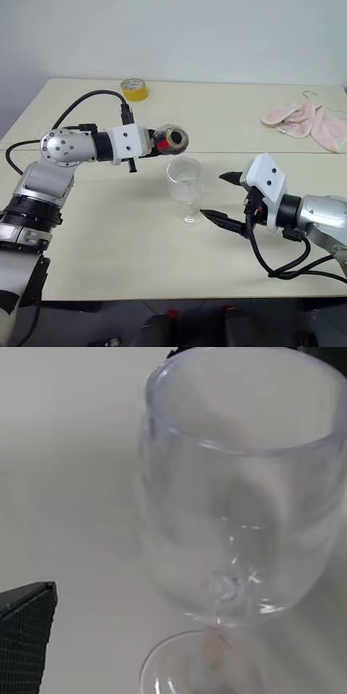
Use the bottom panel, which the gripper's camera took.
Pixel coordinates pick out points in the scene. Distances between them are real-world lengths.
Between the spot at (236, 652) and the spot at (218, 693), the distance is 2.8 centimetres.
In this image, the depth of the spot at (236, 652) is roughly 26.8 centimetres.
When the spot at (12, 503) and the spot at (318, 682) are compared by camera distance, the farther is the spot at (12, 503).
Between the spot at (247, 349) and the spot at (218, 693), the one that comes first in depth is the spot at (247, 349).
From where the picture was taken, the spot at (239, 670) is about 26.0 centimetres away.
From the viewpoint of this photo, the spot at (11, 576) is 29.9 centimetres away.
